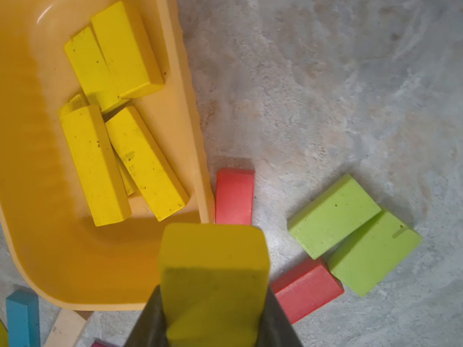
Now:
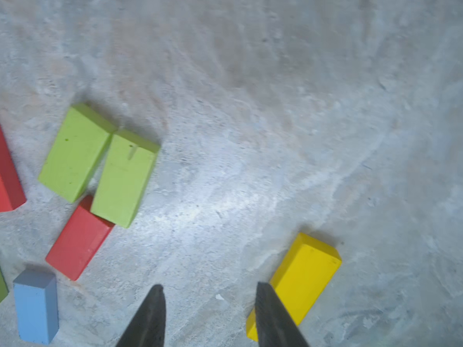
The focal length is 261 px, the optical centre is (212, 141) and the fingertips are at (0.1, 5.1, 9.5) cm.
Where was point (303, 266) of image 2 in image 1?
out of view
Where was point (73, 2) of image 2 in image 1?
[375, 90]
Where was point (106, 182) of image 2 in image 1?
[360, 251]
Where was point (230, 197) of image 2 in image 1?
out of view
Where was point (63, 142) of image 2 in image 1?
[332, 206]
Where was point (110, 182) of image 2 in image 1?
[364, 251]
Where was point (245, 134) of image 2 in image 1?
out of view
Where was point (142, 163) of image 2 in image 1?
[405, 243]
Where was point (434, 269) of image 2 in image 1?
out of view
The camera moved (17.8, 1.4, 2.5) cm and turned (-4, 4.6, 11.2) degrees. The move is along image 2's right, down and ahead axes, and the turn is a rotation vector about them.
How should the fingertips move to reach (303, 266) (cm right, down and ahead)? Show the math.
In image 1: out of view, so can't triangulate
Depth ≈ 18.2 cm
Right of the camera ≈ 6.3 cm
Down from the camera ≈ 8.1 cm
From the fingertips = (right, down, depth) − fingertips = (6.3, 8.1, 18.2) − (0.1, 5.1, 9.5) = (6.2, 3.0, 8.7) cm
Is that point where the fingertips would close? no
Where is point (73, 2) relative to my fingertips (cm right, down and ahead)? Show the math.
In image 1: (375, 90)
Lens distortion: small
Without the rotation = (375, 90) rotated by (4, -4.6, -11.2) degrees = (336, 45)
Parallax in x = 336 − 73 = 263 px
Pixels from centre = 336 − 212 = 124 px
Depth = (focal length × move right − pixels from centre × move ahead) ÷ parallax = (261 × 17.8 − 124 × 2.5) ÷ 263 = (4645.8 − 310) ÷ 263 = 4335.8 ÷ 263 = 16.5 cm
Right of the camera ≈ -8.8 cm
Down from the camera ≈ -8.2 cm
From the fingertips = (right, down, depth) − fingertips = (-8.8, -8.2, 16.5) − (0.1, 5.1, 9.5) = (-8.9, -13.3, 7.0) cm
Is that point where the fingertips would close? no
